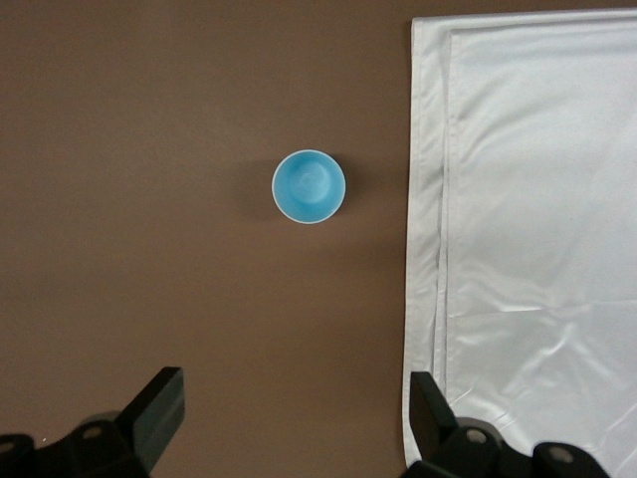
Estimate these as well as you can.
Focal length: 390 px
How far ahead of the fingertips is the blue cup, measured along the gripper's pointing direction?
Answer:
Roughly 31.1 cm.
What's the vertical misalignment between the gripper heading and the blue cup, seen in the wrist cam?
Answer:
Up 10.9 cm.
